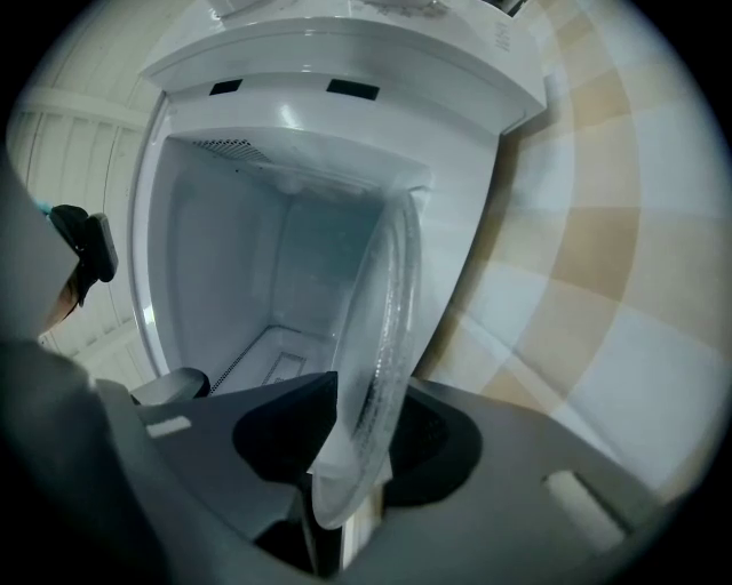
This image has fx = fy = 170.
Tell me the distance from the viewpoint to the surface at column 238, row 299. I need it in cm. 24.8 centimetres
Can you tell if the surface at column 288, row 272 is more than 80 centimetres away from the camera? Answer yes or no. No
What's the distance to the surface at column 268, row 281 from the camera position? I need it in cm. 32.5 centimetres
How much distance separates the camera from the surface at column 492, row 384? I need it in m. 0.063 metres
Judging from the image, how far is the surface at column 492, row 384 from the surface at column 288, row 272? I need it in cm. 35.2 centimetres
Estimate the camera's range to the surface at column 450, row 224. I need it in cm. 7.7 centimetres
